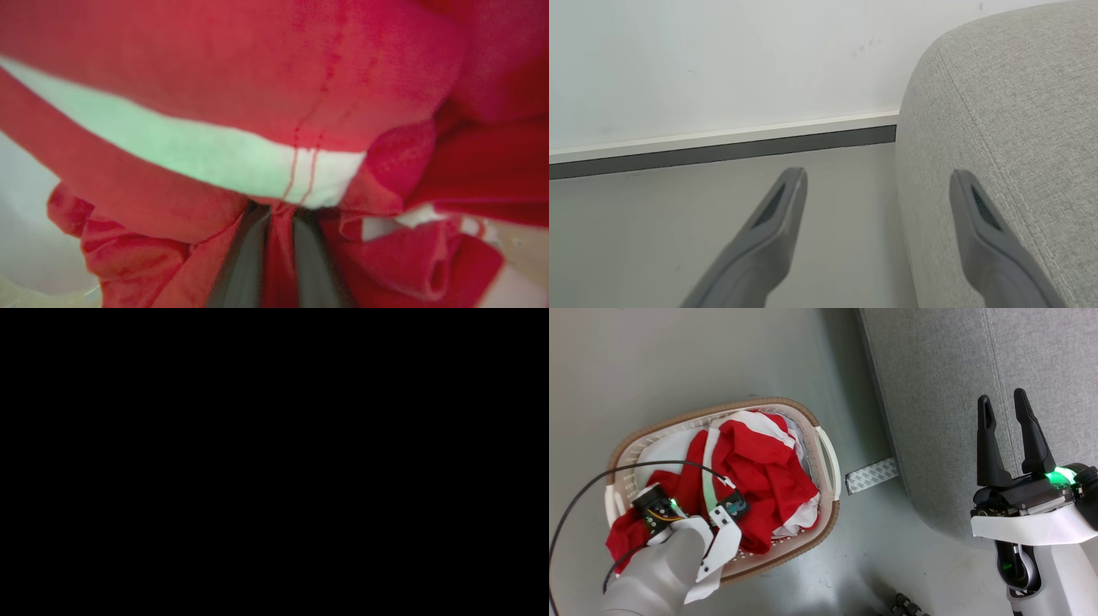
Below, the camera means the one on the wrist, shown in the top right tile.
Question: Judging from the image, how far is the spot at pixel (x=557, y=273) from the spot at pixel (x=849, y=91)?
1) 54 centimetres
2) 110 centimetres
3) 27 centimetres
4) 13 centimetres
Answer: 1

Question: Judging from the image, how far is the spot at pixel (x=1002, y=300) from the spot at pixel (x=1047, y=166)?
1) 14 centimetres
2) 20 centimetres
Answer: 1

Question: Judging from the image, how far is the spot at pixel (x=855, y=107) from the spot at pixel (x=709, y=9)?
1) 28 centimetres
2) 45 centimetres
3) 17 centimetres
4) 73 centimetres
Answer: 1

Question: From the camera's viewpoint, is the spot at pixel (x=1047, y=166) closer in than the spot at pixel (x=557, y=273)?
1) Yes
2) No
Answer: 1

